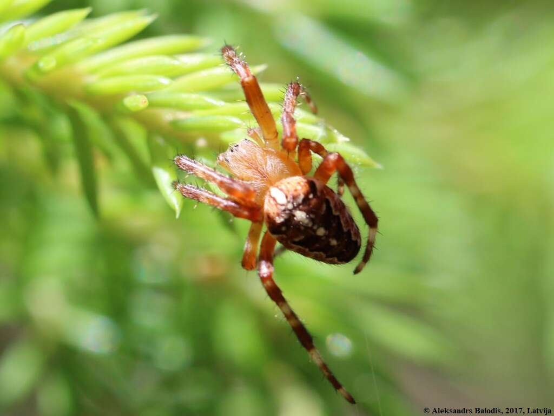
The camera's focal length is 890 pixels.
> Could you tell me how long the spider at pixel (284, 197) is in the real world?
0.024 m
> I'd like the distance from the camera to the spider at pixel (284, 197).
0.058 m
